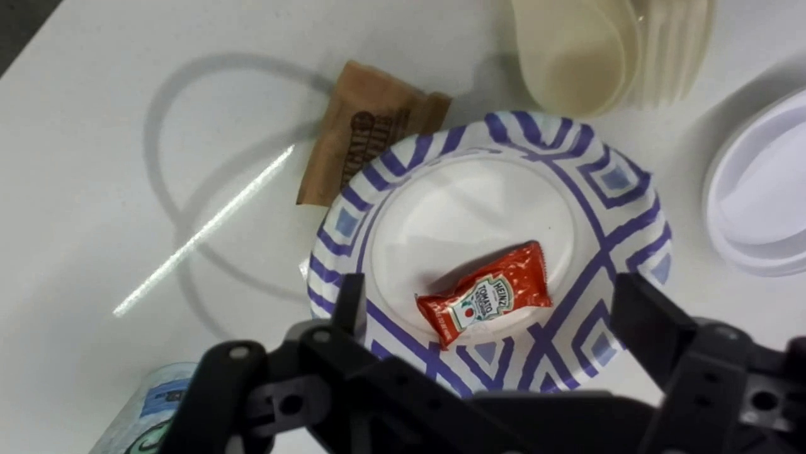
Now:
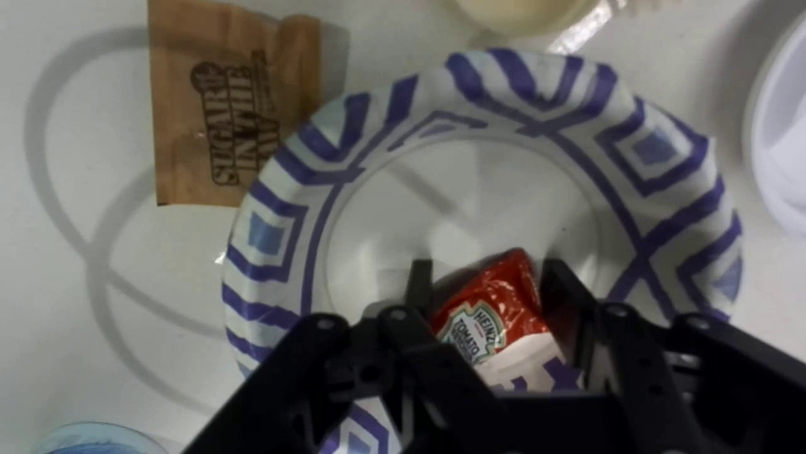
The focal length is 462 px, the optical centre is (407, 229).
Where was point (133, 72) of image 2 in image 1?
[299, 108]
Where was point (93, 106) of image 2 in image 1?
[264, 127]
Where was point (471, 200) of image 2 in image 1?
[512, 217]
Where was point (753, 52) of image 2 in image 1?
[715, 138]
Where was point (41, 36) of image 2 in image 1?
[242, 78]
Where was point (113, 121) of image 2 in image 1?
[276, 138]
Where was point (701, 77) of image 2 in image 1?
[679, 150]
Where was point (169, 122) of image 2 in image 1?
[326, 147]
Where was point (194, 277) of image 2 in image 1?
[303, 253]
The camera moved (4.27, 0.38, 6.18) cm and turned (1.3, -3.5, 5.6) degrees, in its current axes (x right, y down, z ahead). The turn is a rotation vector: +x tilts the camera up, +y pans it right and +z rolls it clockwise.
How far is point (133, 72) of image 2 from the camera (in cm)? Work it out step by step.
Match in image 1: (299, 108)
Lens distortion: small
Without the rotation = (299, 108) rotated by (-1.3, 3.5, -5.6) degrees = (318, 130)
Disparity in x = 318 − 133 = 185 px
Pixels from centre = 318 − 407 = -89 px
Depth = (focal length × move right − pixels from centre × move ahead) / disparity = (462 × 4.27 − (-89) × 6.18) / 185 = (1972.74 − (-550.02)) / 185 = 2522.76 / 185 = 13.6 cm
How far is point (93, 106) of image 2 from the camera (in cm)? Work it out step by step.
Match in image 1: (264, 127)
Lens distortion: small
Without the rotation = (264, 127) rotated by (-1.3, 3.5, -5.6) degrees = (286, 152)
Disparity in x = 286 − 93 = 193 px
Pixels from centre = 286 − 407 = -121 px
Depth = (focal length × move right − pixels from centre × move ahead) / disparity = (462 × 4.27 − (-121) × 6.18) / 193 = (1972.74 − (-747.78)) / 193 = 2720.52 / 193 = 14.1 cm
